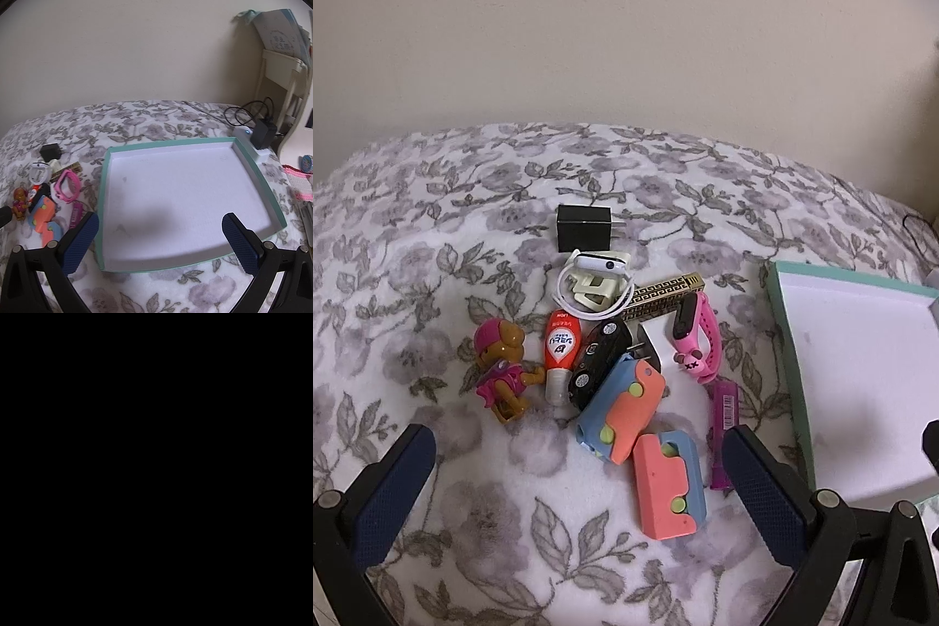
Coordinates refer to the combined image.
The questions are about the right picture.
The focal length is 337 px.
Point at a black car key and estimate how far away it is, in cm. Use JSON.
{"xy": [598, 361], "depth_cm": 22.7}
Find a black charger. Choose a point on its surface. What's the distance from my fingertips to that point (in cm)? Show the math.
Where the fingertips would meet: pixel (576, 418), depth: about 13.1 cm
Black charger: pixel (583, 226), depth: about 30.0 cm
Forward = object depth - fingertip depth = 30.0 - 13.1 = 16.9 cm
Right of the fingertips: about 0.6 cm
Down from the fingertips: about -13.1 cm
Distance = sqrt(forward^2 + right^2 + down^2) = sqrt(16.9^2 + 0.6^2 + (-13.1)^2) = 21.4 cm
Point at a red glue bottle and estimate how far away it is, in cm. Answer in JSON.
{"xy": [561, 351], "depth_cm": 24.5}
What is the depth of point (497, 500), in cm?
20.4
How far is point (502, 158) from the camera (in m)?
0.461
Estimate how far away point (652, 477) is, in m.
0.189
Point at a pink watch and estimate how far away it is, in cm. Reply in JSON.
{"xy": [697, 337], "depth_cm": 22.0}
